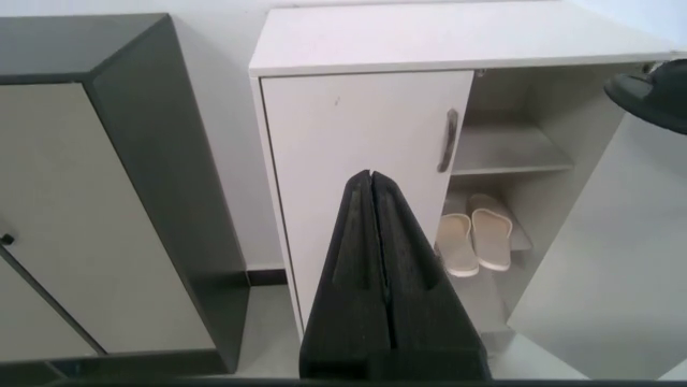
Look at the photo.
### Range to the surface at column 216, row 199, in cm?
76.7

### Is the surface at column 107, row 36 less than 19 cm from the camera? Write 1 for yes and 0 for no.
0

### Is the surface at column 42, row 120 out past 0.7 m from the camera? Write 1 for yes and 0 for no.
0

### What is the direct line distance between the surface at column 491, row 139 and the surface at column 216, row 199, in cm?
56.2

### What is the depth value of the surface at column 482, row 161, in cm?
59.0

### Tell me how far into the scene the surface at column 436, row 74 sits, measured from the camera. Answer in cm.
38.9

